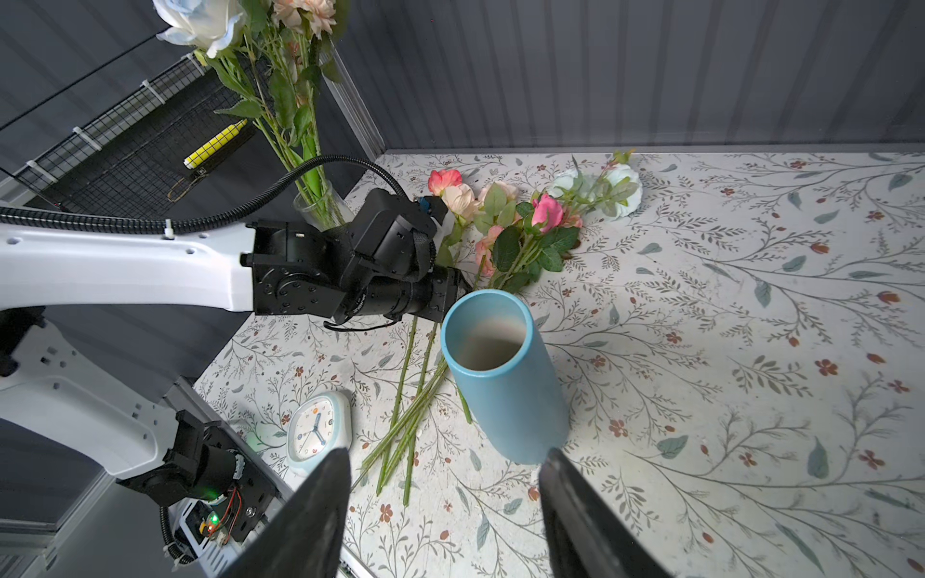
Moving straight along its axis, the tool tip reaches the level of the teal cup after 17 centimetres.
